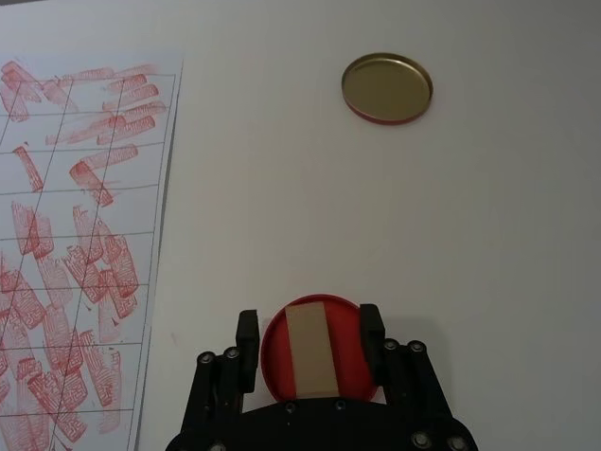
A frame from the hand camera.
From the red dish at 354,339 to the spot at 273,317 it is 0.051 metres.
From the spot at 381,326 to the spot at 52,255 it is 0.199 metres.
From the spot at 575,307 to the spot at 398,388 it is 0.147 metres.
